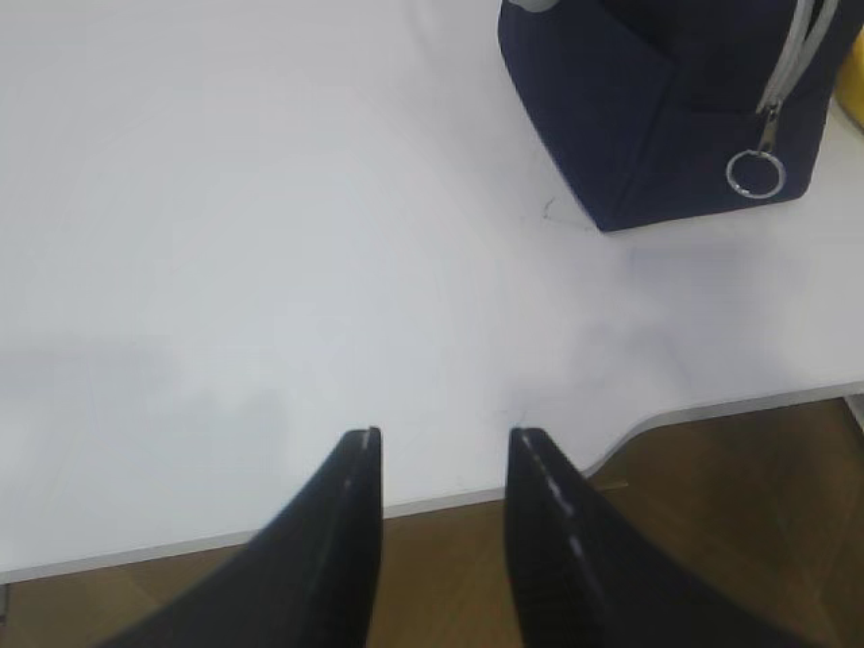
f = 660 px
Question for the scene: gripper goes 50 cm ahead in its facing direction — is the bag seen at (672, 108) still beyond it?
1) Yes 2) No
2
Looking at the image, how far left or right of the fingertips is the bag seen at (672, 108)?
1) left by 11 cm 2) right by 11 cm
2
